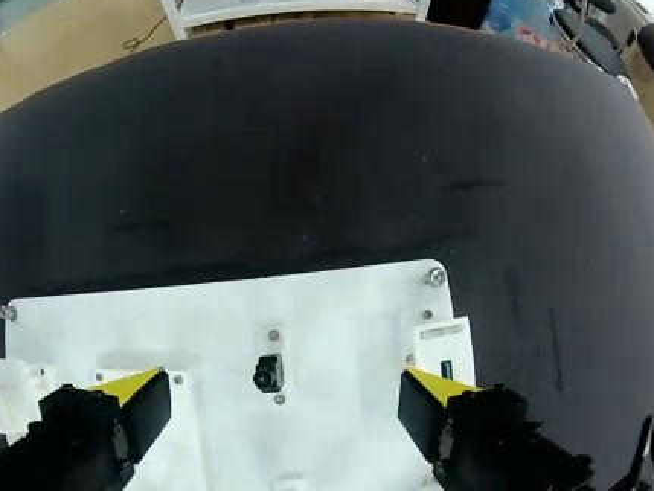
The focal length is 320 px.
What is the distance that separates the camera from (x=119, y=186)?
180 millimetres

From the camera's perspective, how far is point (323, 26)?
234 millimetres

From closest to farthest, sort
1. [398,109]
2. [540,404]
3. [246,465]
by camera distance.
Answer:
1. [246,465]
2. [540,404]
3. [398,109]

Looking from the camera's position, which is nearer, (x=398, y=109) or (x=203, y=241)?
(x=203, y=241)

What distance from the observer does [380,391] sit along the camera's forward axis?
5.76 inches

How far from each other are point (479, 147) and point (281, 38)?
176mm

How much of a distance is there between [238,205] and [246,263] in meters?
0.04

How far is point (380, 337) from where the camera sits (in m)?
0.15

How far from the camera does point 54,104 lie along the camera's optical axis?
0.20 meters

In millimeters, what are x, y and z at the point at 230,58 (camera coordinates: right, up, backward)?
(-72, 149, -217)

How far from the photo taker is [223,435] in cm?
13.5

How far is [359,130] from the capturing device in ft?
0.65

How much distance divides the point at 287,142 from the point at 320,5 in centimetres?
124.0

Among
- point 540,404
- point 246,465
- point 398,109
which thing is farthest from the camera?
point 398,109

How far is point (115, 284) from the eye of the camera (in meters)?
0.16

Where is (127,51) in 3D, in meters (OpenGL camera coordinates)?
(-0.901, 0.936, -1.092)

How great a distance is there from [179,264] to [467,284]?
164 mm

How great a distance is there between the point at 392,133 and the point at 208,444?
0.698ft

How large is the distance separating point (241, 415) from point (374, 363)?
0.232ft

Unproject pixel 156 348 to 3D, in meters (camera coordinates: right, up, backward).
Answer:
(-0.089, -0.054, -0.146)

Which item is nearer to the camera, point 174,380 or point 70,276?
point 174,380

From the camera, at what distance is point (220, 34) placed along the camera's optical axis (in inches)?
8.95

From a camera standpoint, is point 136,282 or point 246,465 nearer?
point 246,465
